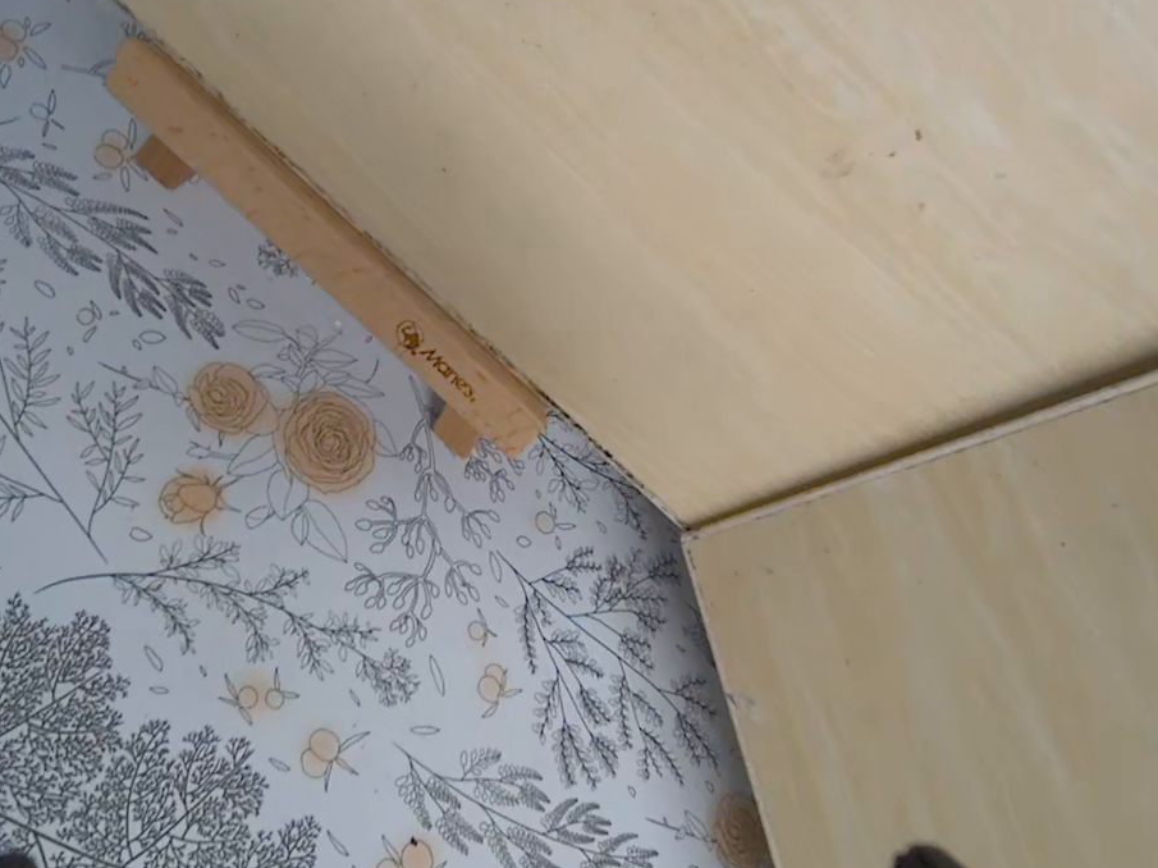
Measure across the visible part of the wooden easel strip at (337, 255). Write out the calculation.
Physical size ≈ 19.1 cm
Opposite edges: (118, 53), (535, 437)
Apparent size = √((535 − 118)² + (437 − 53)²) = 567 px
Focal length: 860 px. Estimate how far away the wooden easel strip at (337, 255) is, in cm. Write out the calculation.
Distance from the camera = focal length × physical size ÷ apparent size = 860 × 19.1 ÷ 567 = 29.0 cm
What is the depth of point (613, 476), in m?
0.388
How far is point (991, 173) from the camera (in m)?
0.248
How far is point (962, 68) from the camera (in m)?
0.240
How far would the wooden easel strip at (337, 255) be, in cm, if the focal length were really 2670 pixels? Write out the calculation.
Distance from the camera = focal length × physical size ÷ apparent size = 2670 × 19.1 ÷ 567 = 89.9 cm
